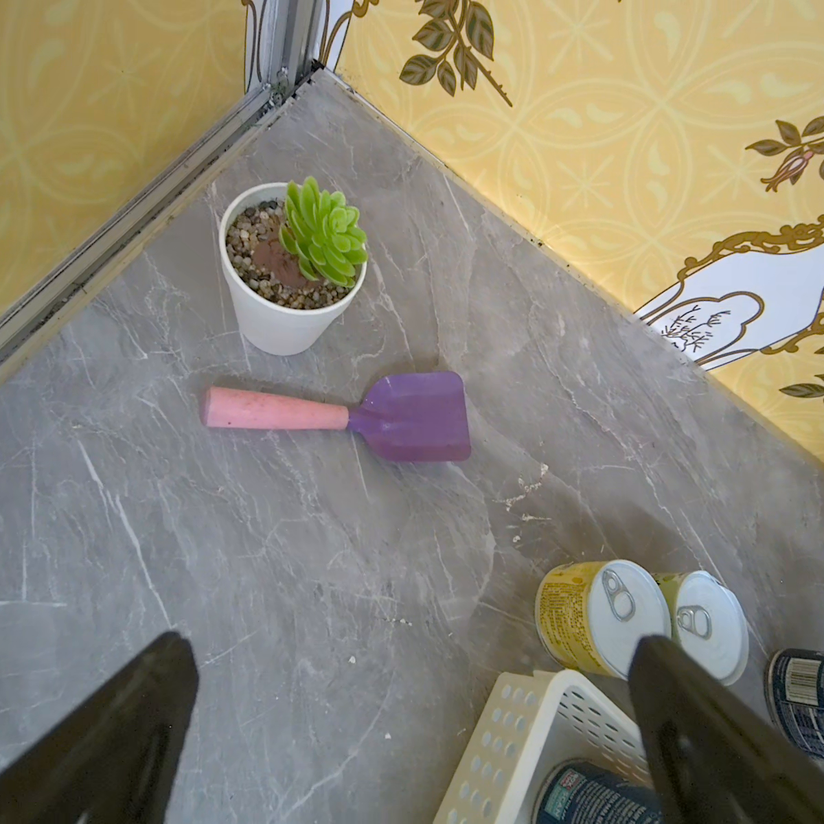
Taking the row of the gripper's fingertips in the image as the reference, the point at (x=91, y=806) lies below it.
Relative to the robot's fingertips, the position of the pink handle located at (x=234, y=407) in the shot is higher.
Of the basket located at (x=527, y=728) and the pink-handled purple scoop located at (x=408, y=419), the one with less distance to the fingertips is the basket.
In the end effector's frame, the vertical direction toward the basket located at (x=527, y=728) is down.
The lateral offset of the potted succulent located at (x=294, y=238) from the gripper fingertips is 7 centimeters to the left.
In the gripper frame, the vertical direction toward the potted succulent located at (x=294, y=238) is up.
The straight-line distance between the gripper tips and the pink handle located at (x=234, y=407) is 24 centimeters.
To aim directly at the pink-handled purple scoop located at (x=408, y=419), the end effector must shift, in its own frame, down.
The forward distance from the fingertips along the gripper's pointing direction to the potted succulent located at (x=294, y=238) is 22 centimeters.
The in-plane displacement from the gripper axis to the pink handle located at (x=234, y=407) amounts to 11 centimeters to the left and 5 centimeters down.
